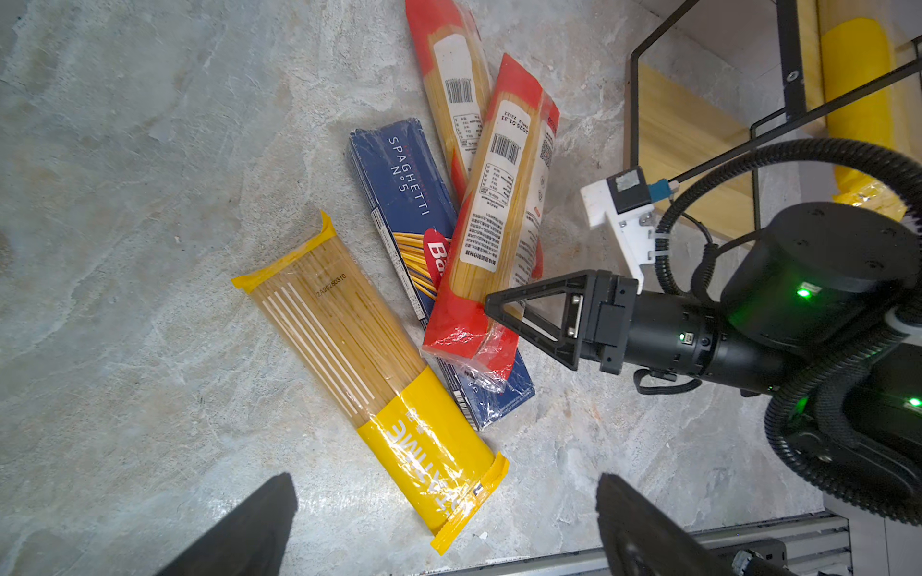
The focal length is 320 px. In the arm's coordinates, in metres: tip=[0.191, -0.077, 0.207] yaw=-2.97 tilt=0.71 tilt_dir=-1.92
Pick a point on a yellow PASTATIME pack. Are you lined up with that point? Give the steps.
Yellow PASTATIME pack: at (358, 358)
Spot straight below the gripper: (361, 397)
Error right in the picture ≈ -0.003 m
Error up in the picture ≈ 0.029 m
Picture right, in the arm's axes = (cos(yaw), sin(yaw)) = (cos(-2.97), sin(-2.97)) = (-0.985, -0.171)
Picture up, in the arm's axes = (-sin(yaw), cos(yaw)) = (0.171, -0.985)
Move = error right × picture right + error up × picture up = -0.003 × (-0.985, -0.171) + 0.029 × (0.171, -0.985) = (0.008, -0.028) m
Goal = tip + move = (0.191, -0.077) + (0.008, -0.028) = (0.199, -0.105) m
Length of the move = √(0.008² + (-0.028)²) = 0.029 m
Lined up (within 0.02 m)? 0.029 ≥ 0.02, so no
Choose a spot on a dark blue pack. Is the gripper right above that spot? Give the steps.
Dark blue pack: at (399, 190)
Spot straight below the gripper: (361, 397)
Error right in the picture ≈ 0.026 m
Error up in the picture ≈ 0.165 m
Picture right, in the arm's axes = (cos(yaw), sin(yaw)) = (cos(-2.97), sin(-2.97)) = (-0.985, -0.171)
Picture up, in the arm's axes = (-sin(yaw), cos(yaw)) = (0.171, -0.985)
Move = error right × picture right + error up × picture up = 0.026 × (-0.985, -0.171) + 0.165 × (0.171, -0.985) = (0.003, -0.167) m
Goal = tip + move = (0.191, -0.077) + (0.003, -0.167) = (0.194, -0.244) m
Length of the move = √(0.003² + (-0.167)²) = 0.167 m
Lined up (within 0.02 m)? 0.167 ≥ 0.02, so no
